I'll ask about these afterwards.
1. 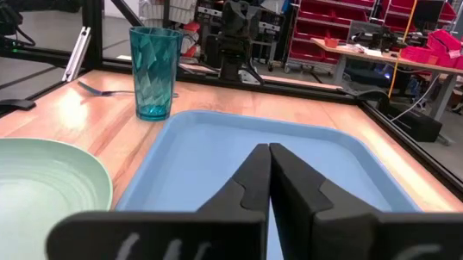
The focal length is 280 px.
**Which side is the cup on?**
left

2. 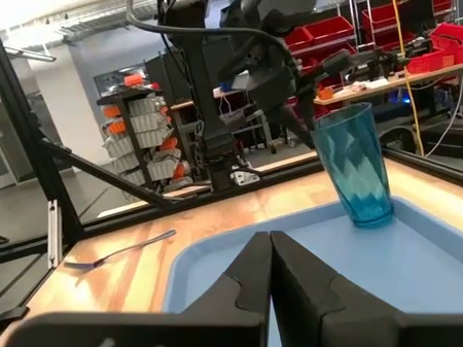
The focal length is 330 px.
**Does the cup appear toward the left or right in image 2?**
right

